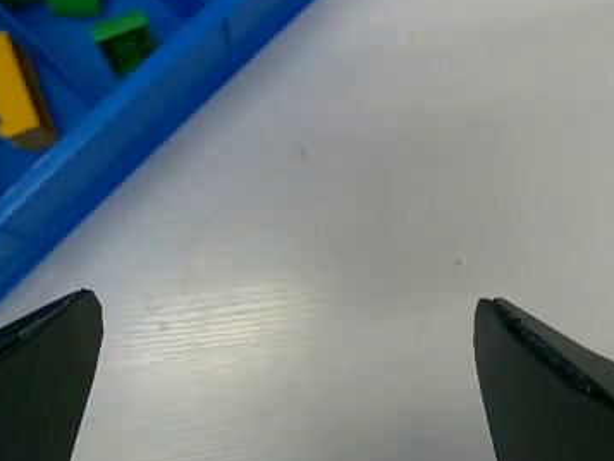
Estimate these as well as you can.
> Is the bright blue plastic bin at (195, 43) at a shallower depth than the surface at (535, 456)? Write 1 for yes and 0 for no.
0
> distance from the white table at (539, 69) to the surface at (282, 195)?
184 mm
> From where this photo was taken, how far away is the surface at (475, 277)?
400 mm
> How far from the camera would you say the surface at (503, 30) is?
435 mm
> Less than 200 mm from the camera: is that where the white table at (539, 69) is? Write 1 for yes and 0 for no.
0
